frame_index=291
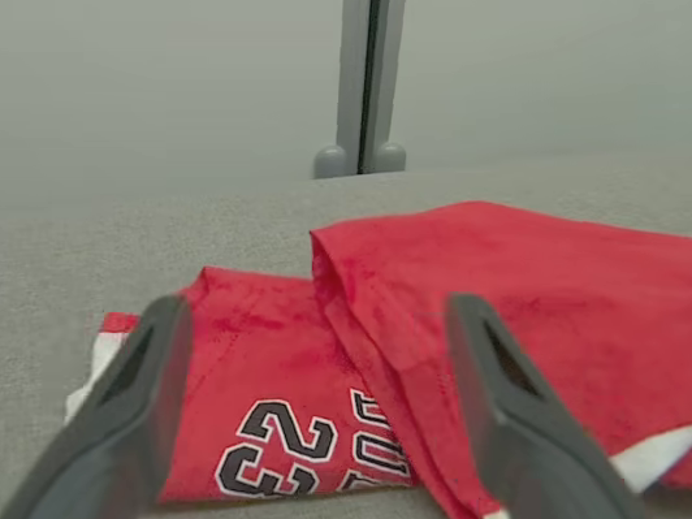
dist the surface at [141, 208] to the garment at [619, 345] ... 11.2 in
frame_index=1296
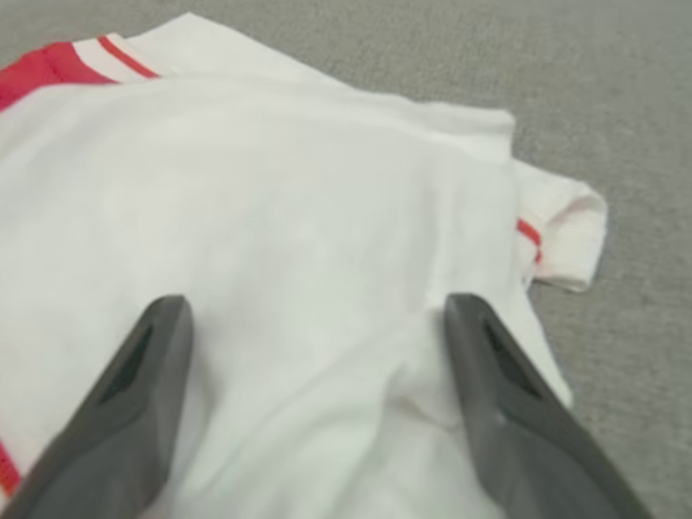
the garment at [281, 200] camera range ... 4.7 in
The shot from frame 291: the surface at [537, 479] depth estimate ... 2.9 in
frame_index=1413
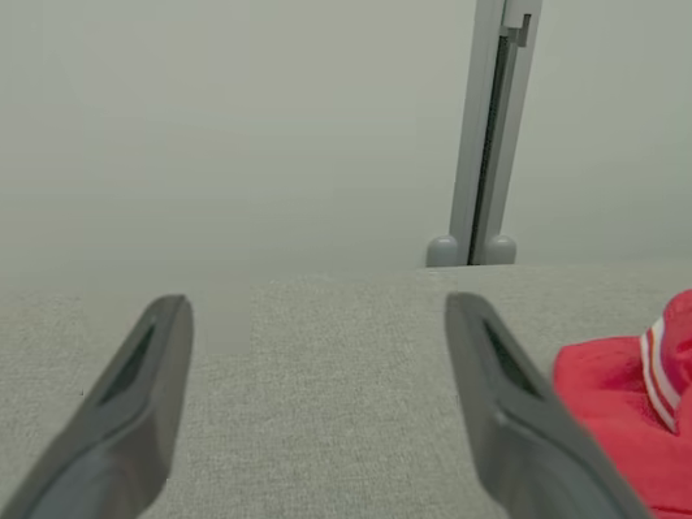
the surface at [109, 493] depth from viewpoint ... 2.8 in
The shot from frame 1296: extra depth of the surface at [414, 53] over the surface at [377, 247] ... 3.8 in
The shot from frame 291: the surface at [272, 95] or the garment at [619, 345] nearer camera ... the garment at [619, 345]
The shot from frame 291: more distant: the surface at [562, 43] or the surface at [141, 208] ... the surface at [562, 43]
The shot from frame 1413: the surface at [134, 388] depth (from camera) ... 3.3 in
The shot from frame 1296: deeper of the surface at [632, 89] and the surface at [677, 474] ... the surface at [632, 89]
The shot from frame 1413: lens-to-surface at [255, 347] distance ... 14.1 in
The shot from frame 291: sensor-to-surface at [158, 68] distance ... 25.6 in
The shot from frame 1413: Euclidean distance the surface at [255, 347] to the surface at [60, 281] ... 19.7 in
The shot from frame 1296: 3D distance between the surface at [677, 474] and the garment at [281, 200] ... 3.3 in
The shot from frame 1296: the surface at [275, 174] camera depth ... 4.9 in
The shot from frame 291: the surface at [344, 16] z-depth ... 26.6 in
